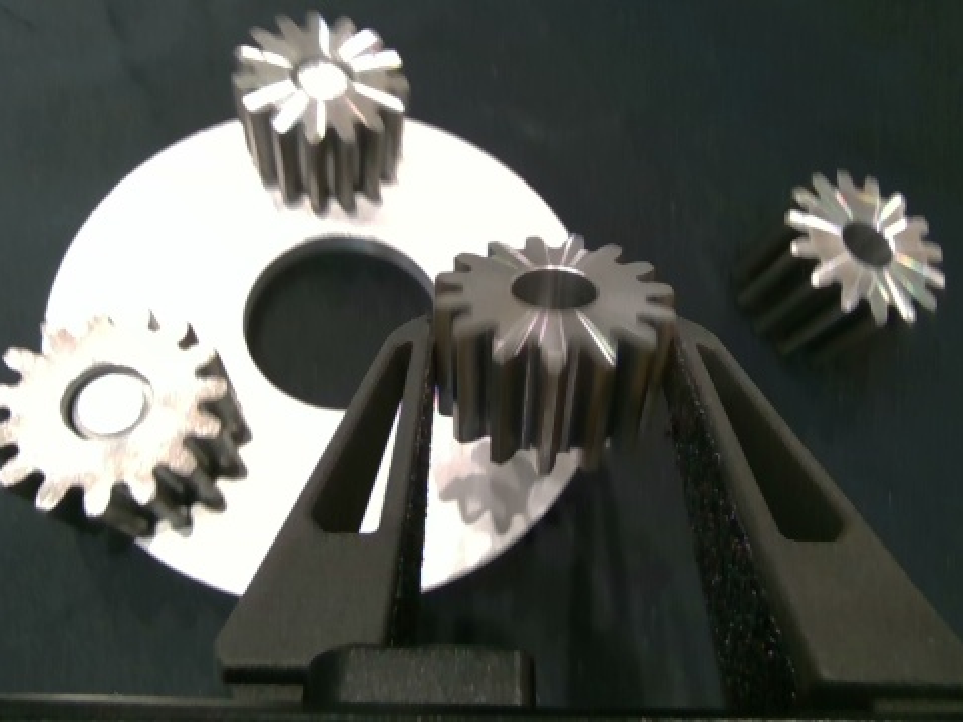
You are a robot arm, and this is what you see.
Is the larger gear at (847,255)'s width bigger than 4 centimetres? (yes/no) Yes.
What depth would a depth sensor at the camera report for the larger gear at (847,255) (centimeters)? No need to be exact. Write numbers in words. Eighteen centimetres.
How far is the plate at (153,221) from me, looking through this camera (centimeters)? No need to be exact. Write numbers in words. Sixteen centimetres.
